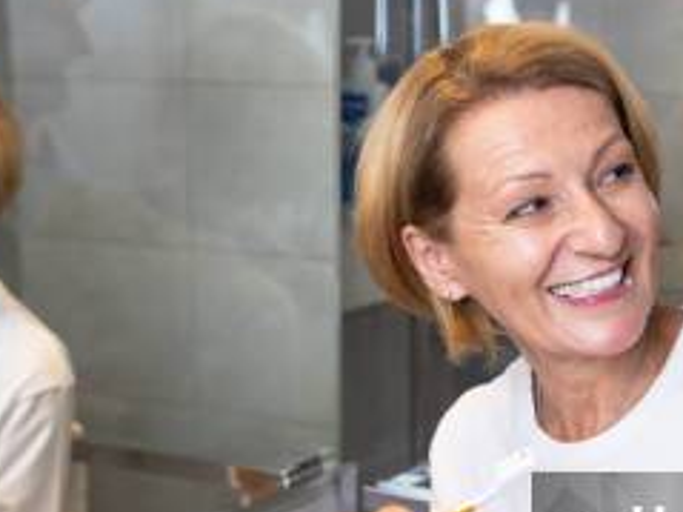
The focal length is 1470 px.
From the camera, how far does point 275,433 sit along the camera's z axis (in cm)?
168

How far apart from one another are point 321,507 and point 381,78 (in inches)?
19.0

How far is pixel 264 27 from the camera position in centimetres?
165

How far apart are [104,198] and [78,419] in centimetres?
24

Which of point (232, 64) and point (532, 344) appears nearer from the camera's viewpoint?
point (532, 344)

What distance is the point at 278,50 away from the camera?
1.65 m

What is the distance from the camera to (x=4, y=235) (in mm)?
1400

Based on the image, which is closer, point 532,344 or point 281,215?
point 532,344

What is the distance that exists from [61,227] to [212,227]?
0.73 ft

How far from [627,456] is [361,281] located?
0.61 m

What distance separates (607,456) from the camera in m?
1.13

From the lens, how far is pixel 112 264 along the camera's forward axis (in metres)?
1.56

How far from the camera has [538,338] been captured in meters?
1.17

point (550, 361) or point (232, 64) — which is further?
point (232, 64)

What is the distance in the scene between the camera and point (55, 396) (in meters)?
1.45

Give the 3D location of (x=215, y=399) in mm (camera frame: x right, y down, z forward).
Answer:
(-143, 163, 1677)

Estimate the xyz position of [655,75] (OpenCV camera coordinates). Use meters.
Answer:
(0.31, -0.18, 1.47)

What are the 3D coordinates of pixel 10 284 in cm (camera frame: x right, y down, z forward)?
(-31, 3, 140)

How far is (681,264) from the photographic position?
1430 millimetres

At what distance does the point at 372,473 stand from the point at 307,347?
6.4 inches

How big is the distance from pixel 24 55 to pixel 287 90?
1.03ft
